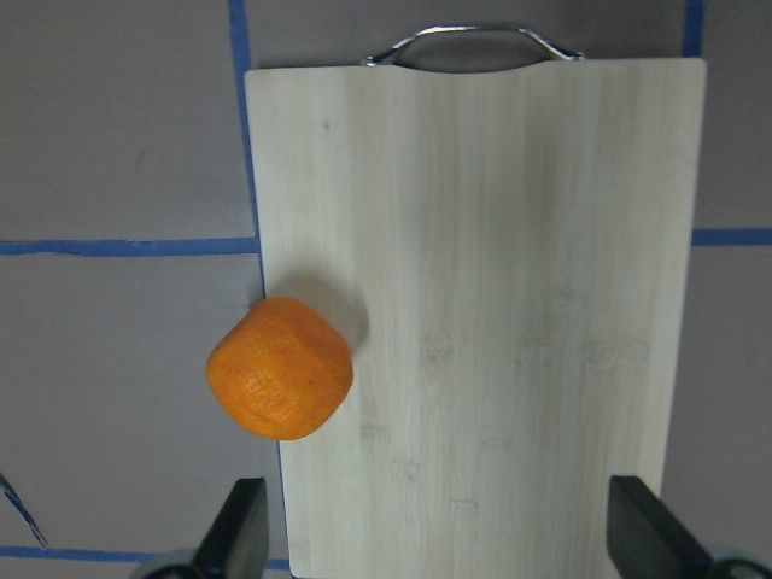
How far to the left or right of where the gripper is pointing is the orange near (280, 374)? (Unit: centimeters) 6.7 to the left
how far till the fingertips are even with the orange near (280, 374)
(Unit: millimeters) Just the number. 117
